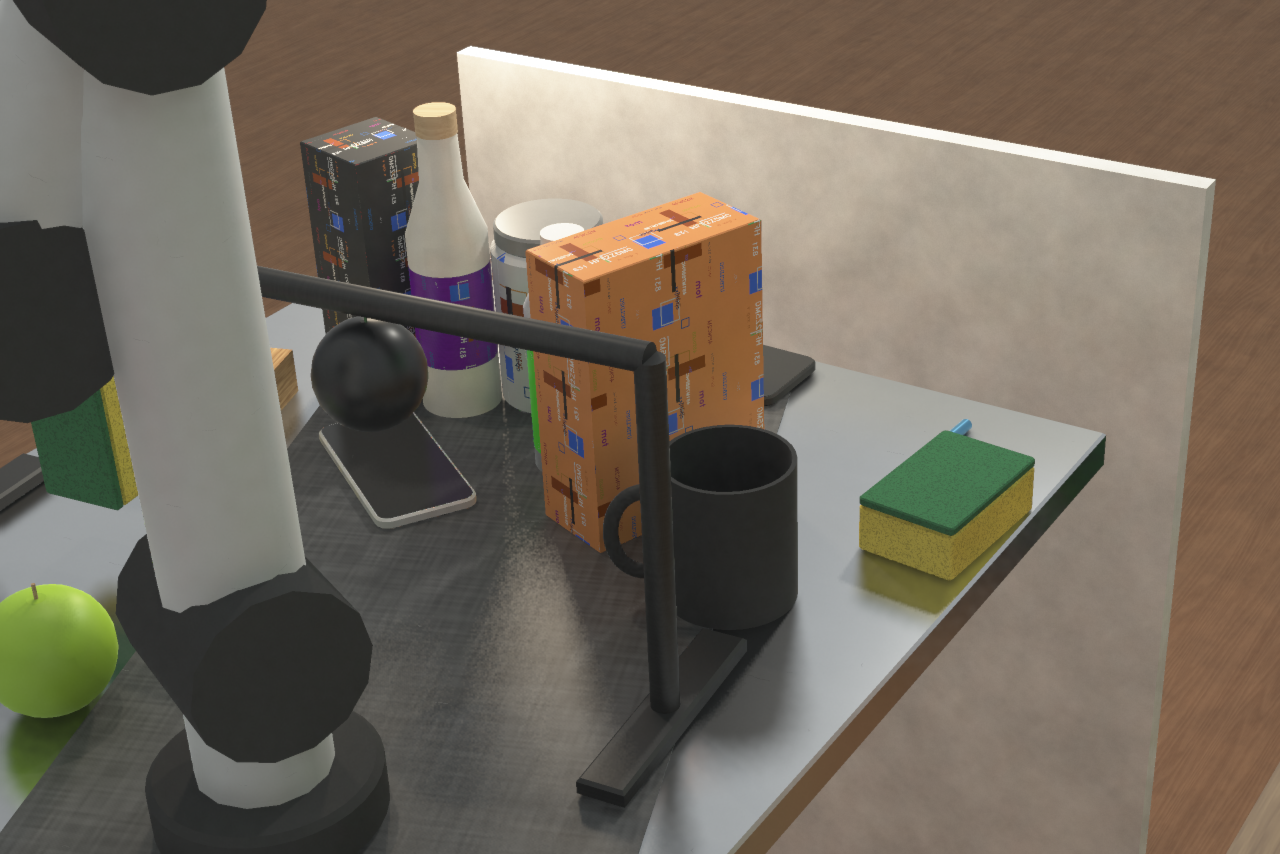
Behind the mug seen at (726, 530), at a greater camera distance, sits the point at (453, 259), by 0.7 ft.
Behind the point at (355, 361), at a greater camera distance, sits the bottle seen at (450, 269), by 1.1 ft.
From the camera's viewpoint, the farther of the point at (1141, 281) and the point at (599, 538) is the point at (1141, 281).
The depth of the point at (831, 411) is 4.8 ft.
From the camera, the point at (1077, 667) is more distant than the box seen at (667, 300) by 1.5 ft.
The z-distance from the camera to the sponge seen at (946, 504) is 4.2 ft.
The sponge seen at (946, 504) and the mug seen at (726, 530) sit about 0.5 ft from each other.
